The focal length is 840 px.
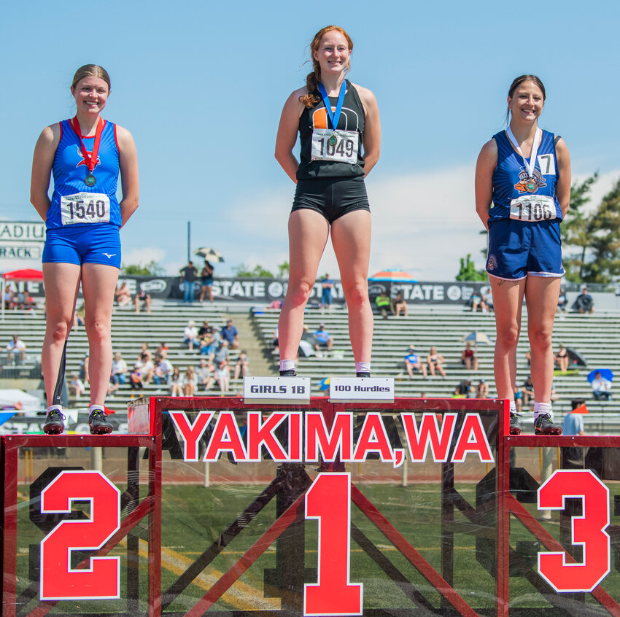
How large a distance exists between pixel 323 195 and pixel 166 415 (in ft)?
4.60

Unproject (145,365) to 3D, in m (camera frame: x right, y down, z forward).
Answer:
(-3.67, 1.28, 18.66)

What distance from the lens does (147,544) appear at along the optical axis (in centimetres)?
357

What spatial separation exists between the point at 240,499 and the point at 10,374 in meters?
15.6

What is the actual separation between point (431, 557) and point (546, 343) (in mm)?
1346

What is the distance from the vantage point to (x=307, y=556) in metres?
3.62

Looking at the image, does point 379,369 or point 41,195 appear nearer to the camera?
point 41,195

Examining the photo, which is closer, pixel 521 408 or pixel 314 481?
pixel 314 481

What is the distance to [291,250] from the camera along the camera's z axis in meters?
4.27

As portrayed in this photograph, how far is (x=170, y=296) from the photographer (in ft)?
82.9

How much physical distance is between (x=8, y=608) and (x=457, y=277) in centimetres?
6860

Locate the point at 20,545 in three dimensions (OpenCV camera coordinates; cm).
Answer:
(-121, 99, 349)

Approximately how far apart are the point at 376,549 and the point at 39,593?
4.75 feet

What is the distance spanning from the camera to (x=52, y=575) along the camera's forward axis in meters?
3.49

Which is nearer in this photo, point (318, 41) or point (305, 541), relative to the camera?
point (305, 541)

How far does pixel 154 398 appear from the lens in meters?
3.64

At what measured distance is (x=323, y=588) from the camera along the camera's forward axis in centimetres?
359

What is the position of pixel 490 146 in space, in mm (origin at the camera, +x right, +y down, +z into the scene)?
(950, -850, 4402)

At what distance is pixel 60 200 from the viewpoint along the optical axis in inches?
159

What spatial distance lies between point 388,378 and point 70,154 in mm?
1888

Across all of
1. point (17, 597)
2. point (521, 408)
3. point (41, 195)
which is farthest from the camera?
point (521, 408)

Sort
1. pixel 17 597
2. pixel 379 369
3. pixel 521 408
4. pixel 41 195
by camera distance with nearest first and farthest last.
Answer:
pixel 17 597 < pixel 41 195 < pixel 521 408 < pixel 379 369

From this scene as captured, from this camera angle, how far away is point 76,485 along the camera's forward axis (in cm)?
359
